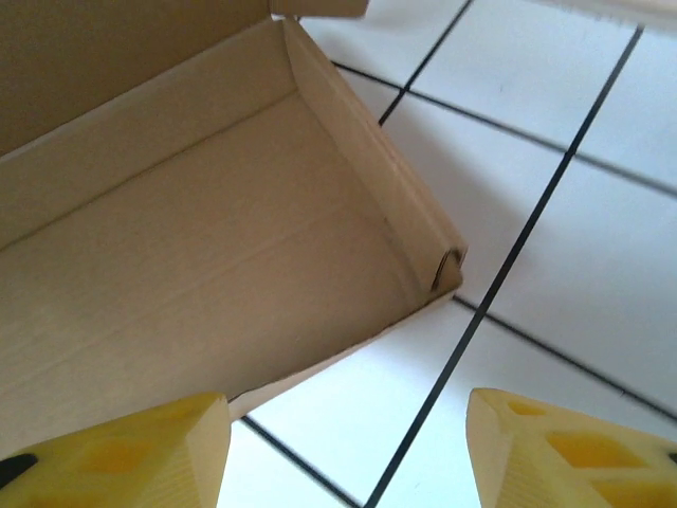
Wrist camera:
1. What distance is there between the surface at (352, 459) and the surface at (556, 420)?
0.126 m
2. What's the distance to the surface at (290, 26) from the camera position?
0.219 m
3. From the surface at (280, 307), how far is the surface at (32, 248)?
0.163 m
